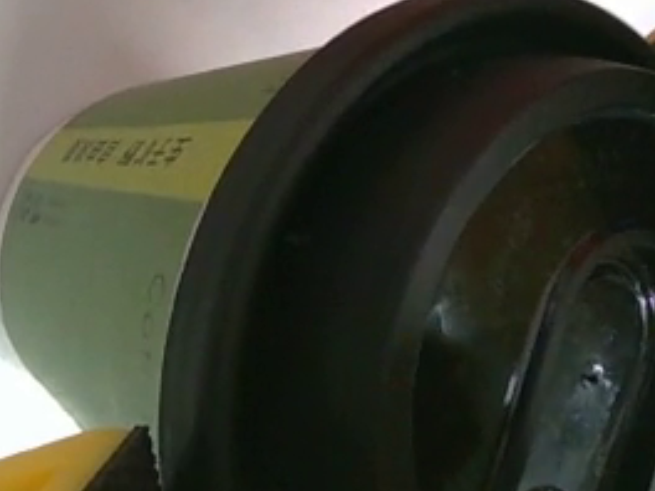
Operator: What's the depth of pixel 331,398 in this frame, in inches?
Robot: 3.6
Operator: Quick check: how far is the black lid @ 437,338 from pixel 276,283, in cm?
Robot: 1.6
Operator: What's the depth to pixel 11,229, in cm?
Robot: 17.9
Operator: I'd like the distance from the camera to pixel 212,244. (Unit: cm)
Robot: 9.6
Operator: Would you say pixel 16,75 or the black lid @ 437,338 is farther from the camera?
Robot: pixel 16,75
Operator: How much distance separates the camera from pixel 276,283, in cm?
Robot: 9.6
